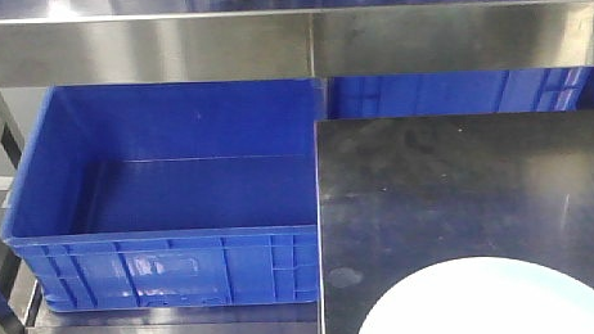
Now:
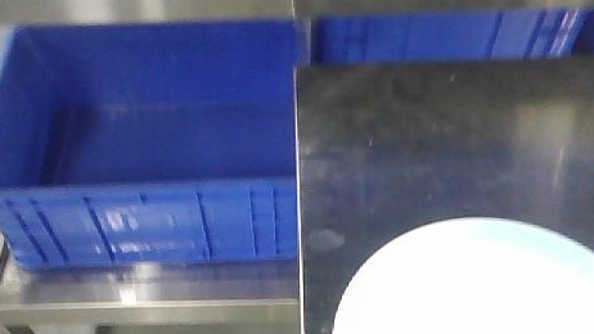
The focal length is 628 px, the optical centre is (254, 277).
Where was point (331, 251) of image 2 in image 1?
[350, 287]
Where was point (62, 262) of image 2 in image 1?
[91, 306]
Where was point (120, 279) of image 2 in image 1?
[145, 321]
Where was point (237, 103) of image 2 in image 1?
[258, 156]
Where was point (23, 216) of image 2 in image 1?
[58, 261]
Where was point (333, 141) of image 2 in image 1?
[351, 189]
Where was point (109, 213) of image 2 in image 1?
[138, 259]
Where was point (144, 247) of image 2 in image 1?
[169, 291]
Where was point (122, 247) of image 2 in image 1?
[148, 291]
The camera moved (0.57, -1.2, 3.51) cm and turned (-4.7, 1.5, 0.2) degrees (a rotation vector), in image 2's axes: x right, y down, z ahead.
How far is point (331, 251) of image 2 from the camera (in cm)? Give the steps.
In image 1: (350, 287)
Lens distortion: small
With the camera's turn undone = (350, 287) rotated by (4.7, -1.5, -0.2) degrees = (333, 235)
Parallax in y = 235 - 251 = -16 px
Pixels from centre = 235 - 277 = -42 px
Depth = (focal length * move down - pixels from centre * move ahead) / parallax = (628 * (-1.2) - (-42) * 3.51) / (-16) = (-753.6 - (-147.42)) / (-16) = -606.18 / (-16) = 37.9 cm
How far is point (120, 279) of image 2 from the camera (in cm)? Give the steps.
In image 1: (145, 321)
Lens distortion: small
With the camera's turn undone = (145, 321) rotated by (4.7, -1.5, -0.2) degrees = (128, 270)
Parallax in y = 270 - 279 = -9 px, too small to triangulate
Estimated depth ≈ 93.2 cm
